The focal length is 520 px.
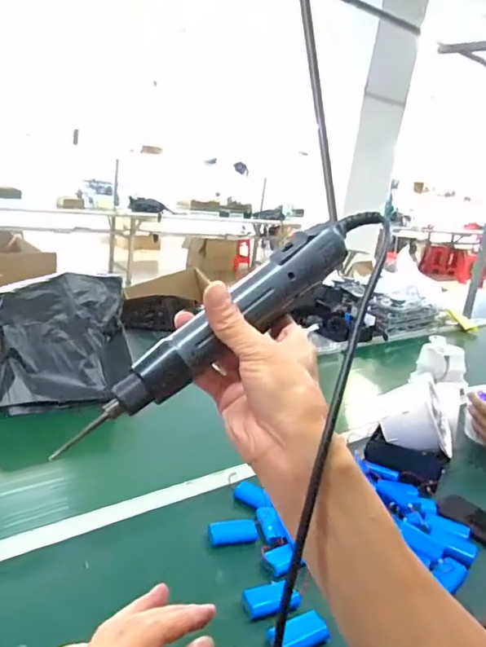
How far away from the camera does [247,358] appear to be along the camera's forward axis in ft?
1.016

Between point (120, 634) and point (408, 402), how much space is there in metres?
0.736

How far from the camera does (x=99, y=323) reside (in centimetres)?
120.2

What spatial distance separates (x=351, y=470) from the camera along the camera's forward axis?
0.959 feet

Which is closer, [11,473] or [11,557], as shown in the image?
[11,557]

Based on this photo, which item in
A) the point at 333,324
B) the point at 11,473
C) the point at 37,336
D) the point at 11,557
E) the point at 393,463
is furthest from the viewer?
the point at 333,324

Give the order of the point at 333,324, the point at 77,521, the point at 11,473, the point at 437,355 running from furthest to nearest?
the point at 333,324
the point at 437,355
the point at 11,473
the point at 77,521

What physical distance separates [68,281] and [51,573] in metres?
0.673

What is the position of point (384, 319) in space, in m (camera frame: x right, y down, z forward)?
(0.507, -0.016, 1.855)

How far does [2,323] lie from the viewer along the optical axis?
3.400ft

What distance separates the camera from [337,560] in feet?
0.964

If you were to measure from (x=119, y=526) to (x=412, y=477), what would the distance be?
0.536m

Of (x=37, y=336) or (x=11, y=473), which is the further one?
(x=11, y=473)

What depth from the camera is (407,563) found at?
300 millimetres

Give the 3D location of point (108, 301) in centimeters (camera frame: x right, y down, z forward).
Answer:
(-31.5, -5.2, 120.9)

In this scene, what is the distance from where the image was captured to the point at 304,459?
29.1 cm

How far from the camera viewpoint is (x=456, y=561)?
747 millimetres

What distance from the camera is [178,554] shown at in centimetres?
72.5

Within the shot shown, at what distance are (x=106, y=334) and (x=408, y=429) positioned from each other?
0.695m

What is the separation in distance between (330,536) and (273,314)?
5.90 inches

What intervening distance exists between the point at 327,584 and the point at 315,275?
19.9 cm

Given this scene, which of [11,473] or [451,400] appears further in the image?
[11,473]

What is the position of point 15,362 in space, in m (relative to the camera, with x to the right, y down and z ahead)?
(-0.454, 0.077, 1.031)
